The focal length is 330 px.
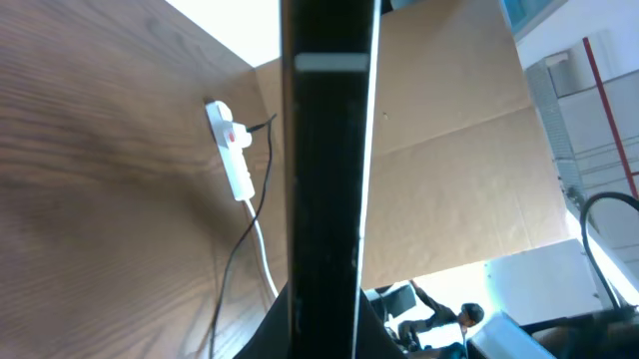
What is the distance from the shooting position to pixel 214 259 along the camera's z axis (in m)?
0.52

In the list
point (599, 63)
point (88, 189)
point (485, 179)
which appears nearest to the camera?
point (88, 189)

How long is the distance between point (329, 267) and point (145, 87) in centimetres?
52.5

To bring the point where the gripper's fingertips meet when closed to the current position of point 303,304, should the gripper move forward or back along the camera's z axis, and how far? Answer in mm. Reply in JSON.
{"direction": "back", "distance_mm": 38}

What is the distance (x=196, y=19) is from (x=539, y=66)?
3.10 metres

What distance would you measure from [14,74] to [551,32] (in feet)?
9.77

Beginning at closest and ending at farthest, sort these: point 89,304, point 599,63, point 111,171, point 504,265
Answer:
point 89,304 < point 111,171 < point 599,63 < point 504,265

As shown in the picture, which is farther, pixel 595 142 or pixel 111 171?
pixel 595 142

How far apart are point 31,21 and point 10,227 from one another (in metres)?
0.22

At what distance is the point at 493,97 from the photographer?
0.92 metres

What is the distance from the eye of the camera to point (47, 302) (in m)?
0.27

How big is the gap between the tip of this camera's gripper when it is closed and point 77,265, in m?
0.31

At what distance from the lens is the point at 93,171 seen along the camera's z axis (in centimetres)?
34.6

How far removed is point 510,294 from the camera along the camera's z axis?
3.03 metres

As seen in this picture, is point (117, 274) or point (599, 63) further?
point (599, 63)

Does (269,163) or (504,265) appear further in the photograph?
(504,265)

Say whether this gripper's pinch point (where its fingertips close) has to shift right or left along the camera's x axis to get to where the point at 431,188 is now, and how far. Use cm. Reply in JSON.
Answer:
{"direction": "right", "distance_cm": 32.7}

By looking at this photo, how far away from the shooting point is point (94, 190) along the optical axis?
34.1cm

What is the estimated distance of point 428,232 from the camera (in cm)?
97.6

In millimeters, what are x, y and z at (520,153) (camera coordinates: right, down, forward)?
(562, -75, 910)

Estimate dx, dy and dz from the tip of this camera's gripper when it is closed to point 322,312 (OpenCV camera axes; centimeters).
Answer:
(0.1, -1.0, -3.7)

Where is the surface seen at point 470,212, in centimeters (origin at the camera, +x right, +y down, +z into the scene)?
(43.4, 9.7, 94.3)

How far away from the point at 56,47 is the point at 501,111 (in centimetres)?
97.9

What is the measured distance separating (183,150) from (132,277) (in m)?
0.23

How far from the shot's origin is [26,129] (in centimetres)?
29.0

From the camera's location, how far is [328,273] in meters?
0.06

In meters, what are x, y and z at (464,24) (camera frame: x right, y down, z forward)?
(0.408, -0.444, 0.919)
